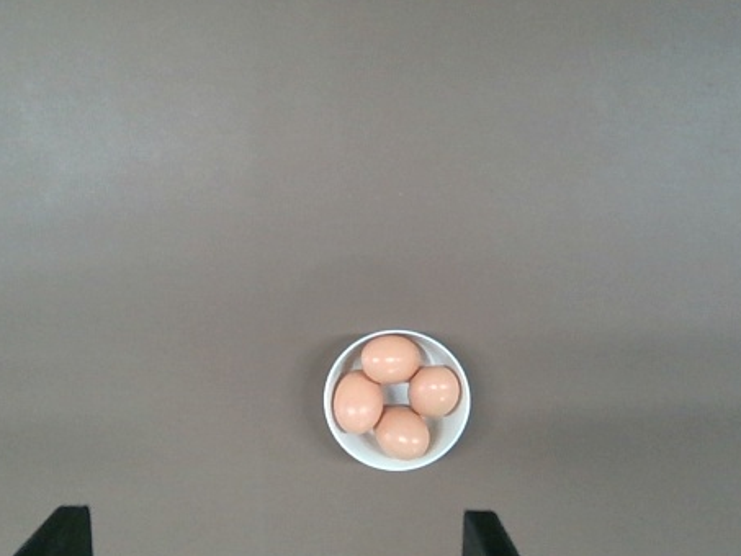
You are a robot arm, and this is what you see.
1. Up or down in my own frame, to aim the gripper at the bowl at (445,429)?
down
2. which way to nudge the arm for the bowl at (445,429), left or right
right
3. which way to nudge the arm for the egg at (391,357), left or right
right
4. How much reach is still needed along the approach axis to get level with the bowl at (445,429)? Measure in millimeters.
about 355 millimeters
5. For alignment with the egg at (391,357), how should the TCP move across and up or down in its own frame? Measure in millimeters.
69 millimeters to the right; 32 millimeters down
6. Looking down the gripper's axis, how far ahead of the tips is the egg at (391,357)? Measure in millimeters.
about 348 millimeters
